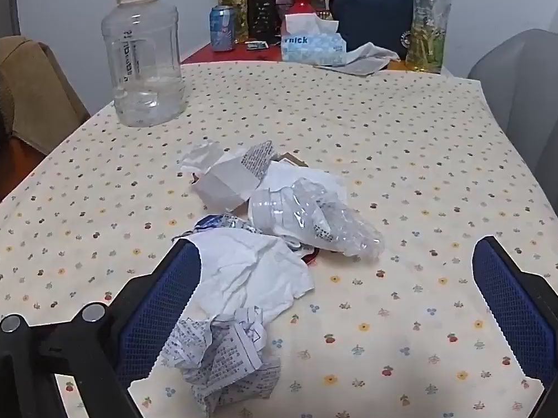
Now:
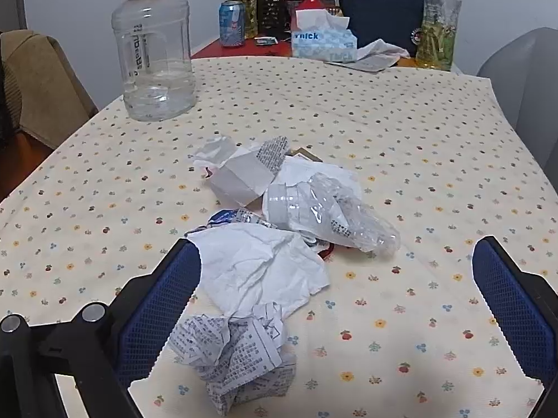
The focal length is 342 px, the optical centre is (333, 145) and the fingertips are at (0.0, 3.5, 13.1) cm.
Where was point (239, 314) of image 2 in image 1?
[221, 318]
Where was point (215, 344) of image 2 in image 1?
[198, 347]
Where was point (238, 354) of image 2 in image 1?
[220, 357]
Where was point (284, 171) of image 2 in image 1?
[269, 176]
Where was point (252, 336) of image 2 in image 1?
[233, 339]
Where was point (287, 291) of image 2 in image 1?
[271, 295]
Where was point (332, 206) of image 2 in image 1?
[315, 211]
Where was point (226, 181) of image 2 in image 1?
[212, 187]
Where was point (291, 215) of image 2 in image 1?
[276, 220]
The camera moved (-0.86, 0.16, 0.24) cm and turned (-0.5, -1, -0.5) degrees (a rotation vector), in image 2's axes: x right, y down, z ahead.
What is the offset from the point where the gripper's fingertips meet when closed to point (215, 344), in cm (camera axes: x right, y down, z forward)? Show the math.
Match in image 1: (198, 347)
Lens distortion: too large to triangulate
Depth by eye ≈ 15.3 cm
Right of the camera ≈ -6.3 cm
Down from the camera ≈ 10.7 cm
From the fingertips = (right, down, depth) - fingertips = (-6.3, 10.7, 15.3) - (0.0, 3.5, 13.1) = (-6.3, 7.2, 2.2) cm
Would the fingertips close on that exact spot? no
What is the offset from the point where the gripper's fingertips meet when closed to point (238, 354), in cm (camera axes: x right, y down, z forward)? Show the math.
Match in image 1: (220, 357)
Lens distortion: too large to triangulate
Depth by eye ≈ 14.9 cm
Right of the camera ≈ -5.0 cm
Down from the camera ≈ 10.9 cm
From the fingertips = (right, down, depth) - fingertips = (-5.0, 10.9, 14.9) - (0.0, 3.5, 13.1) = (-5.0, 7.4, 1.8) cm
Would the fingertips close on that exact spot? no
